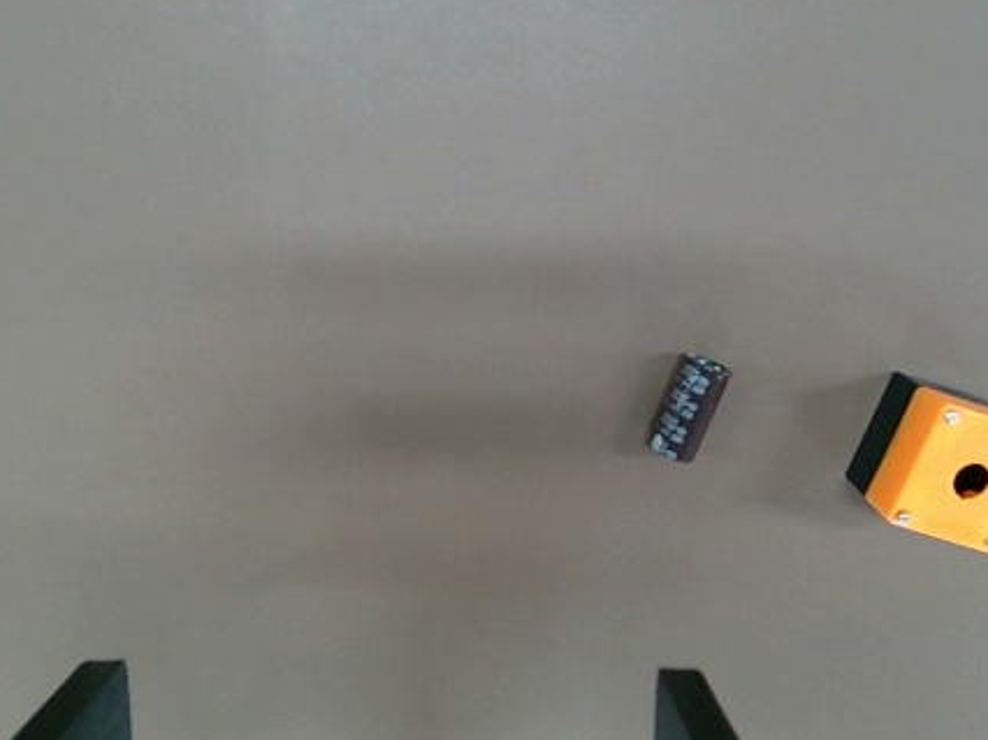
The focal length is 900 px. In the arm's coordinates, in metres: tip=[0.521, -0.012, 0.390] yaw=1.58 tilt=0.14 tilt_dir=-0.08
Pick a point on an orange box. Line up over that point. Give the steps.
Orange box: at (954, 465)
Spot straight below the gripper: (443, 295)
Offset right in the image: about 0.289 m
Offset up in the image: about -0.090 m
Image right, in the arm's axes = (cos(yaw), sin(yaw)) = (cos(1.58), sin(1.58)) = (-0.009, 1.000)
Image up, in the arm's axes = (-sin(yaw), cos(yaw)) = (-1.000, -0.009)
Move = offset right * image right + offset up * image up = 0.289 * (-0.009, 1.000) + (-0.090) * (-1.000, -0.009) = (0.087, 0.290) m
New position = tip + move = (0.521, -0.012) + (0.087, 0.290) = (0.608, 0.278) m
Length of the move = sqrt(0.087^2 + 0.290^2) = 0.303 m
Lined up to begin with (within 0.02 m)? 0.303 >= 0.02, so no
